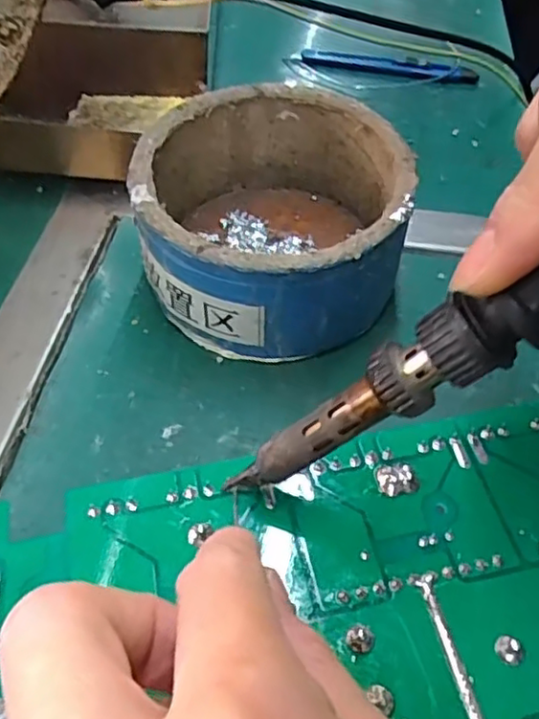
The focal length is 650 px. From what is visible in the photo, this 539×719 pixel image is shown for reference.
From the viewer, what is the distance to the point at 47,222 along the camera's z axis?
1.141 ft

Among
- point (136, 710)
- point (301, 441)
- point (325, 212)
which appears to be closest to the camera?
point (136, 710)

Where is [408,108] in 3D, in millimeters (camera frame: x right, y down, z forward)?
(94, -170, 437)

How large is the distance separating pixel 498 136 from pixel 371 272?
212 millimetres

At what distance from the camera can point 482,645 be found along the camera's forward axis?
168 mm

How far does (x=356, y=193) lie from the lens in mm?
335

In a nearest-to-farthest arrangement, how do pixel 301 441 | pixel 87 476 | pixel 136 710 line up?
pixel 136 710
pixel 301 441
pixel 87 476

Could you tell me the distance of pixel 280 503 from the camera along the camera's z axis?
7.64 inches

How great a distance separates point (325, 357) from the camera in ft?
0.973

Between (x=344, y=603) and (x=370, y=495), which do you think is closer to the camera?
(x=344, y=603)

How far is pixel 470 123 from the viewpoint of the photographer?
0.424m

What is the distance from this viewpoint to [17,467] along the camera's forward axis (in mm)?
254

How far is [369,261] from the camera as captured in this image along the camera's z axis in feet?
0.852

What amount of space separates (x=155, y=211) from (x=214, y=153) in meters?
0.086

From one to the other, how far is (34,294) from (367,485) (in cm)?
19.1

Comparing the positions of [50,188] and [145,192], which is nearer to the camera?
[145,192]

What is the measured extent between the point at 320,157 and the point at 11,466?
0.211m

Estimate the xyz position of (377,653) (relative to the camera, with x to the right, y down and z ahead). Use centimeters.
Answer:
(2.8, 7.5, 16.6)

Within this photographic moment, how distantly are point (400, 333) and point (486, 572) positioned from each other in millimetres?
152

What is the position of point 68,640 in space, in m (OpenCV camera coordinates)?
(-0.032, 0.045, 0.106)

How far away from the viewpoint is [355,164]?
323 mm

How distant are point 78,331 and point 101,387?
0.034m
